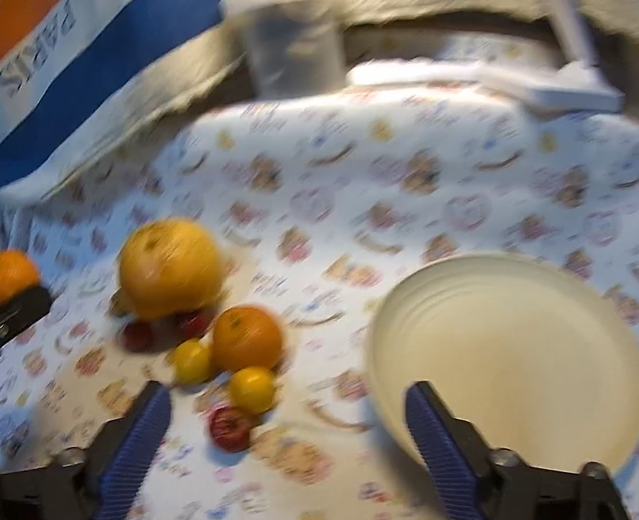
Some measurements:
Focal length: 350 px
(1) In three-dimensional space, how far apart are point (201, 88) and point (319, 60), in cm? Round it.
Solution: 10 cm
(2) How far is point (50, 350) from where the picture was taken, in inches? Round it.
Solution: 10 in
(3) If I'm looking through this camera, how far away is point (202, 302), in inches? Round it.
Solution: 10 in
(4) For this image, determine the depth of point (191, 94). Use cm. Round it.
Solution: 26 cm
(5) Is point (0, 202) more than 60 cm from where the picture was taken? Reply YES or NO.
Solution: NO
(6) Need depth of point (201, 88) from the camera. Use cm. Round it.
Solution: 26 cm
